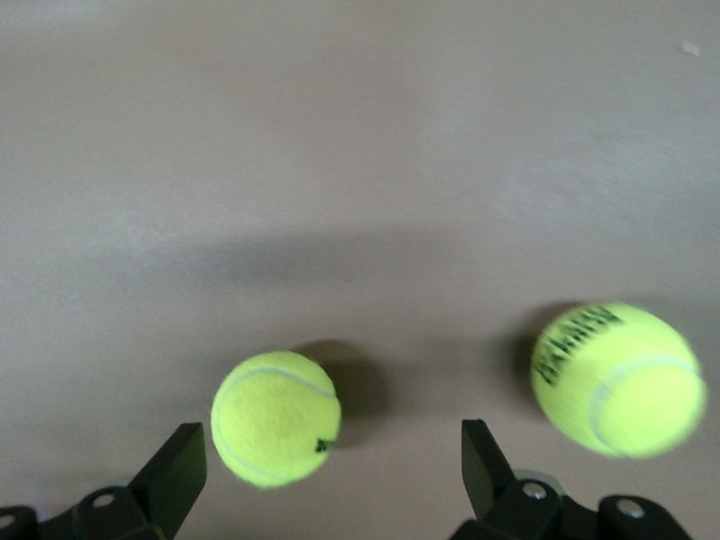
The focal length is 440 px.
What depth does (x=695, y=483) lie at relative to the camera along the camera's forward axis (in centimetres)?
23.3

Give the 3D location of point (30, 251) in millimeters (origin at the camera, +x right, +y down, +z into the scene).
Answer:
(-217, -13, 281)

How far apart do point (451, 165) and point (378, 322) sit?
0.10 metres

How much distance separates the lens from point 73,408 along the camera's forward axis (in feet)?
0.94

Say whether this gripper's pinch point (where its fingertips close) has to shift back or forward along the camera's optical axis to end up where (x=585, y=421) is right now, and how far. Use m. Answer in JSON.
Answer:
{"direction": "forward", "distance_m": 0.019}

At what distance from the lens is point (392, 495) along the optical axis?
0.854 ft

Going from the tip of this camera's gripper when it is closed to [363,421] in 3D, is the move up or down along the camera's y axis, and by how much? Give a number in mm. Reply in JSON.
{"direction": "down", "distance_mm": 29}

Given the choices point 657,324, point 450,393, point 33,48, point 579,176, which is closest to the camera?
point 657,324

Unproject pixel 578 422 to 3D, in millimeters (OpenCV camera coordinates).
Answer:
(92, 65, 185)

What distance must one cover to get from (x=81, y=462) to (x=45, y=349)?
80mm

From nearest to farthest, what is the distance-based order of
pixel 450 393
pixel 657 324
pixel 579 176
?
pixel 657 324
pixel 579 176
pixel 450 393

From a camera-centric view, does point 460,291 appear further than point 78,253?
No

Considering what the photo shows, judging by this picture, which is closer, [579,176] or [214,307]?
[579,176]

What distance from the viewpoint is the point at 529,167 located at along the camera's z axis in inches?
9.06

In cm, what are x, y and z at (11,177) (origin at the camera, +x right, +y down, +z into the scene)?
(-22.7, -6.1, 27.9)

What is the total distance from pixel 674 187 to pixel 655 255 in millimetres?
36

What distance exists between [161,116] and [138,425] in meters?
0.20

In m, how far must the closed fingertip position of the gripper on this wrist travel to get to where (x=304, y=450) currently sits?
0.05

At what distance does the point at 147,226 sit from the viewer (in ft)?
0.88

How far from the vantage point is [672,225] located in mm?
222

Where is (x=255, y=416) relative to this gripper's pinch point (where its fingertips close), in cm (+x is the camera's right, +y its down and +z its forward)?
(-3.9, 0.7, 3.7)

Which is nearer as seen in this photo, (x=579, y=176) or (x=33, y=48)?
(x=579, y=176)

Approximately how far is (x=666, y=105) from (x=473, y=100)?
0.10 m

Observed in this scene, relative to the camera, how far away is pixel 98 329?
0.28m

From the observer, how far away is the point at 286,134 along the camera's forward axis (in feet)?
0.82

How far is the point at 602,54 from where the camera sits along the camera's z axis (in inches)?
8.62

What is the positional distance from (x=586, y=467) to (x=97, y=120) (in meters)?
0.35
